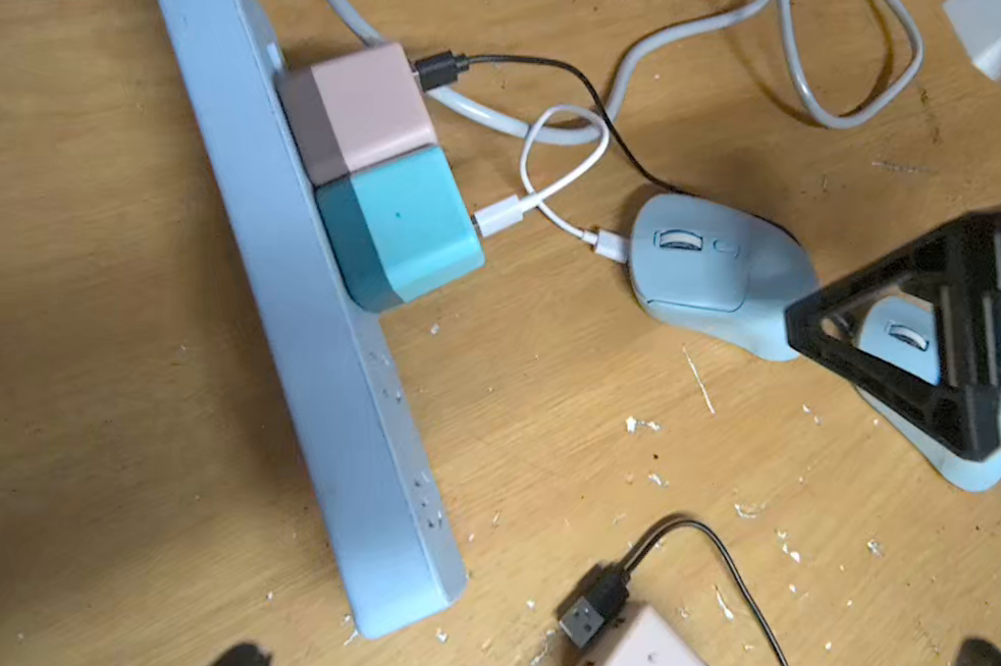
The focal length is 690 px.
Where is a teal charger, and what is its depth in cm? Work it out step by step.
Position in the image: (390, 212)
Edge pixels: (334, 255), (465, 205)
Size in the image = sqrt((465 - 334)**2 + (255 - 205)**2) = 140 px
Actual size ~ 4.5 cm
Distance = focal length * actual size / size in the image = 690 * 4.5 / 140 = 22.2 cm
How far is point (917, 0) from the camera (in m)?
0.52
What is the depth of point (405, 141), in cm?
23.4
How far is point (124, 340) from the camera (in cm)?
23.2
